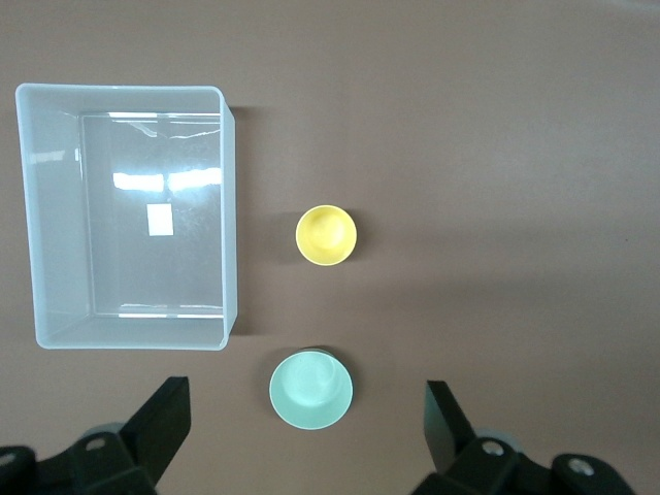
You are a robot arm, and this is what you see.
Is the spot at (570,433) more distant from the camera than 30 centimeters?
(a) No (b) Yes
(b)
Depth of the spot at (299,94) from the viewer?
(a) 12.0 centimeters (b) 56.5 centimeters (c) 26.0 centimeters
(b)
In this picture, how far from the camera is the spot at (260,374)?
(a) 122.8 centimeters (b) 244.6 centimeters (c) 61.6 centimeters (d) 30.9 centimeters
(c)
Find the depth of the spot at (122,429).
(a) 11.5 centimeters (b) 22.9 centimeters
(a)
